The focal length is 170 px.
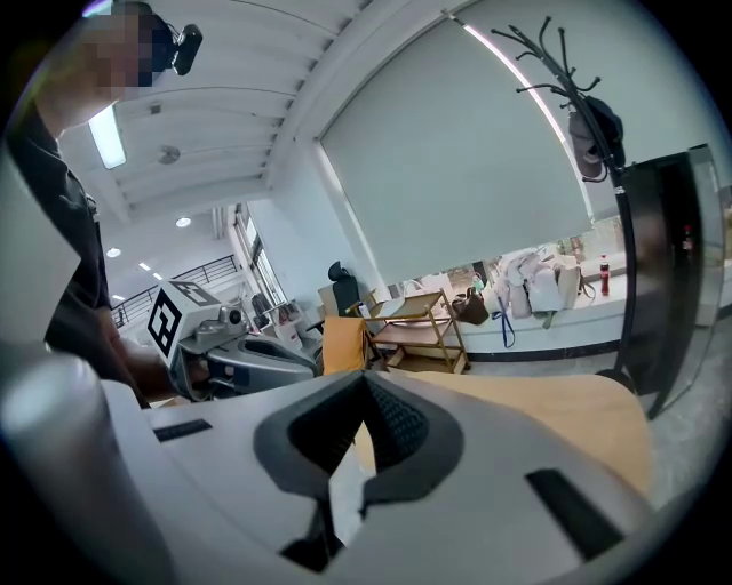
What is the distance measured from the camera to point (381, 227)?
156.6 cm

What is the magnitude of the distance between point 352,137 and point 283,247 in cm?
188.7

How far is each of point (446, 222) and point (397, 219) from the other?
0.428m

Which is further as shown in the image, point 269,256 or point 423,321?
point 269,256

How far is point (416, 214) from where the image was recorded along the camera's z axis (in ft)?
4.245

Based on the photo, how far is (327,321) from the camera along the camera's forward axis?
3.920 feet

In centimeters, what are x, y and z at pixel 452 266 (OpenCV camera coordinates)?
(67.1, -17.8, 127.6)

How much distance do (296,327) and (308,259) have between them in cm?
115.8

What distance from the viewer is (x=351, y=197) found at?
1.640 m

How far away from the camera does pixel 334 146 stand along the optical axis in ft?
4.919

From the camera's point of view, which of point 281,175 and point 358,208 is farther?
point 281,175

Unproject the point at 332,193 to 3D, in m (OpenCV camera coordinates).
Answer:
(-0.348, -0.958, 1.584)

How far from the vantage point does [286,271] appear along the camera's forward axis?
2.805 meters

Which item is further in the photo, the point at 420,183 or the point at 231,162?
the point at 231,162

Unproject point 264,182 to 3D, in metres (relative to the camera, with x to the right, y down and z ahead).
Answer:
(-1.504, -1.580, 2.090)

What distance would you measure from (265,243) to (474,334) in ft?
11.602

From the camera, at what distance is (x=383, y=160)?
1263 mm

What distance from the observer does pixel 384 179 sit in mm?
1340

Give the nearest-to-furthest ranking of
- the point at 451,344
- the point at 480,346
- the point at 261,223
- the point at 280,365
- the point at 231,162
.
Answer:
the point at 280,365 → the point at 480,346 → the point at 451,344 → the point at 231,162 → the point at 261,223

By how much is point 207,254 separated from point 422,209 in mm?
7965

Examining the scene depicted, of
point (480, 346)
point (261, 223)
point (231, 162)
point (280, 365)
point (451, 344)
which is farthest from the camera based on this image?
point (261, 223)

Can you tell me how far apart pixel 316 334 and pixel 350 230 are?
172.6 centimetres

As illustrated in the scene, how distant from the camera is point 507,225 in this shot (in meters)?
0.902
